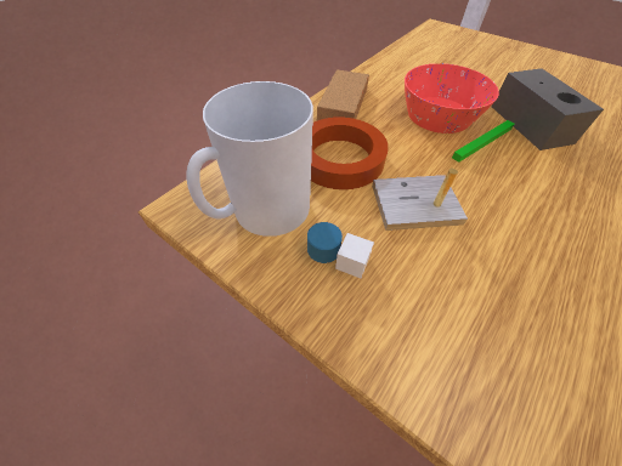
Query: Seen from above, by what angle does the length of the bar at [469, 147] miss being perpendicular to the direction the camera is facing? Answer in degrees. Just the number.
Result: 37
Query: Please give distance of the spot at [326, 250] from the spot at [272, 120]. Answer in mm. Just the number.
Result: 139
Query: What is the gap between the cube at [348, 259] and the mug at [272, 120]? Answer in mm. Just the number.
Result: 53
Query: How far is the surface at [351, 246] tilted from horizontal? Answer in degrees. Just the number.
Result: 0
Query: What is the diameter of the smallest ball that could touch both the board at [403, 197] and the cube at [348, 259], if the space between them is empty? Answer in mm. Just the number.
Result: 39
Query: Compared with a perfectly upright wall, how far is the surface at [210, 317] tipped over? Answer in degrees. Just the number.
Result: 90
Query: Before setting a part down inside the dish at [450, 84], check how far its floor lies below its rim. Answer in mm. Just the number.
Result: 43
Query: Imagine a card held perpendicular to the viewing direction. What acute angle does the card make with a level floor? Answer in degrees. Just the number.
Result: 37
